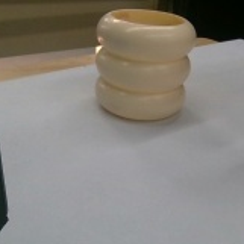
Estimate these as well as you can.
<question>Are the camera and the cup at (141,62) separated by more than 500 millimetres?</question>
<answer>no</answer>
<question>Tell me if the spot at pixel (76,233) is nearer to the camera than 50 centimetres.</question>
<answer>yes</answer>
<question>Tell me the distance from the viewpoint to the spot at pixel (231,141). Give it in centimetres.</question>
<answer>The camera is 33.2 centimetres from the spot at pixel (231,141).</answer>
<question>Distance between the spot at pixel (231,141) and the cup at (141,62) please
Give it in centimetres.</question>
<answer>Close to 12.1 centimetres.</answer>
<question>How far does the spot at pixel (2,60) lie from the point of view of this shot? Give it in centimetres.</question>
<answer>157.6 centimetres from the camera.</answer>
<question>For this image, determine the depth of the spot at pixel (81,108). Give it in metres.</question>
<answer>0.378 metres, roughly.</answer>
